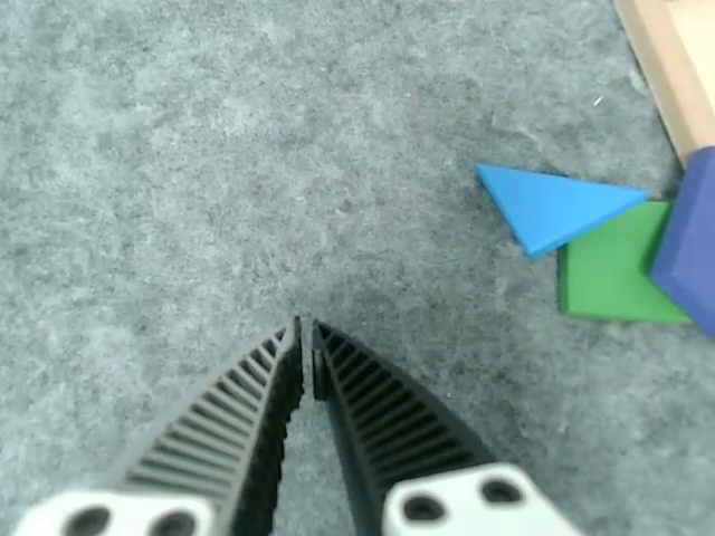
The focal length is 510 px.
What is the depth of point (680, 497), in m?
0.13
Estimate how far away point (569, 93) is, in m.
0.16
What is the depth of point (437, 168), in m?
0.15
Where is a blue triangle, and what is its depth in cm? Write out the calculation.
Position in the image: (552, 207)
Edge pixels: (551, 250), (563, 176)
Size in pixels = sqrt((563 - 551)**2 + (250 - 176)**2) = 75 px
Actual size ~ 2.0 cm
Distance from the camera = focal length * actual size / size in pixels = 510 * 2.0 / 75 = 13.6 cm
